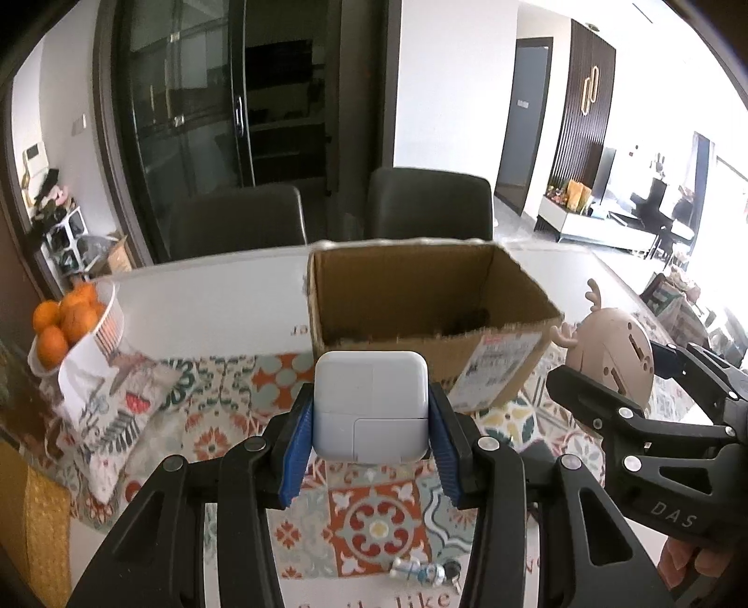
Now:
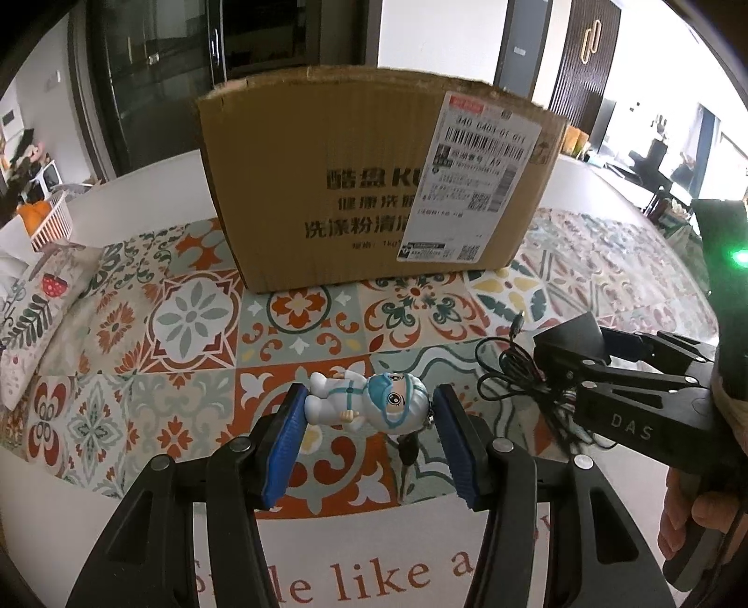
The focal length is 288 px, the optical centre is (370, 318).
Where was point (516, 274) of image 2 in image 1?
[514, 406]
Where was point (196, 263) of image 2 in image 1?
[277, 401]
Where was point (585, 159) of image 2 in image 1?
[588, 213]
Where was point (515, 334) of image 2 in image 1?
hidden
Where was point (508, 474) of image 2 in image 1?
on the gripper
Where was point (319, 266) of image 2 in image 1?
hidden
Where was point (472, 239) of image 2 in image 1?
[486, 396]
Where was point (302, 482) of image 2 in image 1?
[378, 554]
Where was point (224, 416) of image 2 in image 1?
[324, 520]
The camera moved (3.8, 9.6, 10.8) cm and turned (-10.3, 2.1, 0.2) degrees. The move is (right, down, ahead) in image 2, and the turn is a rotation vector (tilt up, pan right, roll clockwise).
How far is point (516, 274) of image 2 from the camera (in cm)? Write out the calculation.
Same point in image 1: (514, 406)
Lens distortion: too large to triangulate
Depth by eye ≈ 25.2 cm
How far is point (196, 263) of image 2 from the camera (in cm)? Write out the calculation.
Same point in image 1: (277, 401)
Lens distortion: too large to triangulate
Depth by eye ≈ 23.7 cm
